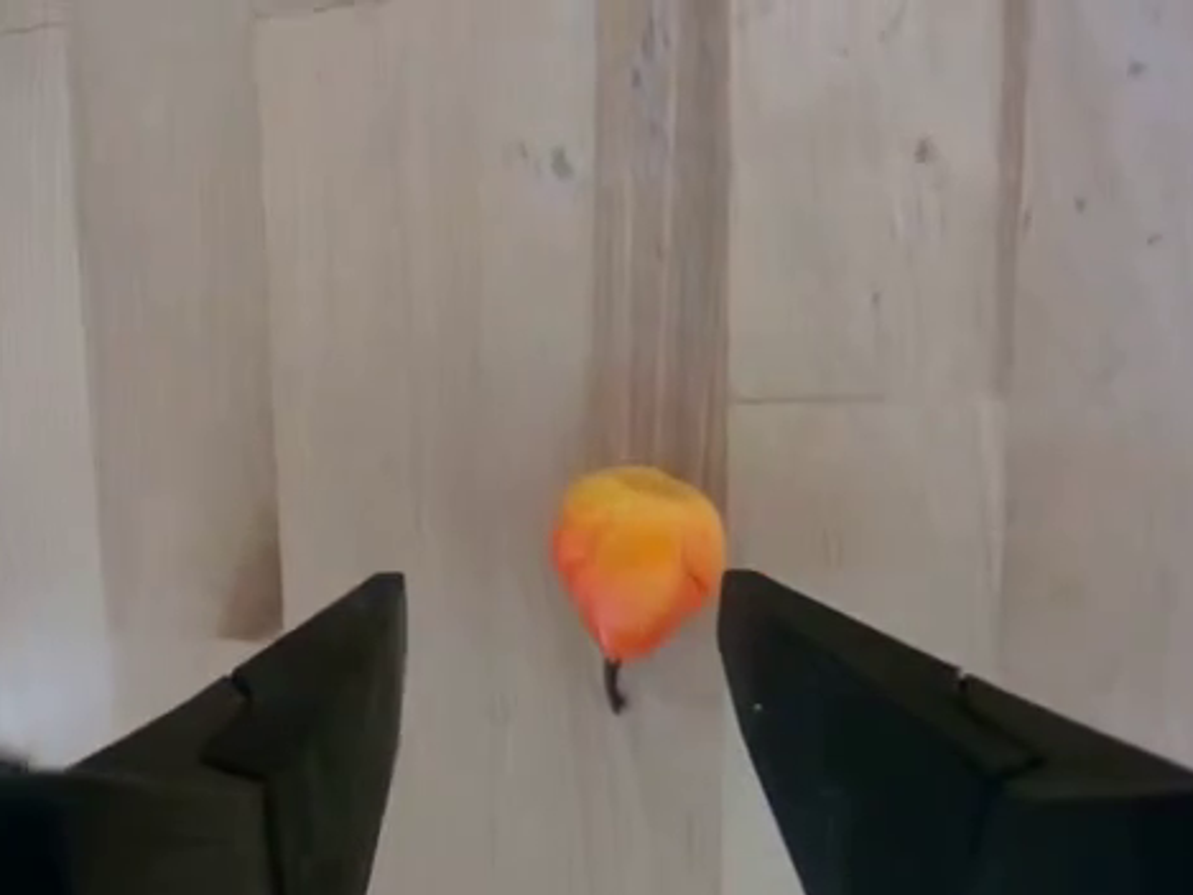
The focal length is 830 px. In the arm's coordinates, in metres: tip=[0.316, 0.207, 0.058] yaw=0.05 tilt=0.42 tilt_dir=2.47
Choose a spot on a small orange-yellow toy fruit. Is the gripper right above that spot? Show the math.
Small orange-yellow toy fruit: at (633, 562)
Where the gripper would land: (605, 553)
Gap right in the picture ≈ 0.005 m
Gap up in the picture ≈ -0.001 m
Picture right, in the arm's axes = (cos(yaw), sin(yaw)) = (cos(0.05), sin(0.05)) = (0.999, 0.050)
Picture up, in the arm's axes = (-sin(yaw), cos(yaw)) = (-0.050, 0.999)
Move = gap right × picture right + gap up × picture up = 0.005 × (0.999, 0.050) + (-0.001) × (-0.050, 0.999) = (0.005, -0.001) m
Target = tip + move = (0.316, 0.207) + (0.005, -0.001) = (0.321, 0.206) m
Distance to move = √(0.005² + (-0.001)²) = 0.005 m
Lined up (within 0.02 m)? 0.005 < 0.02, so yes
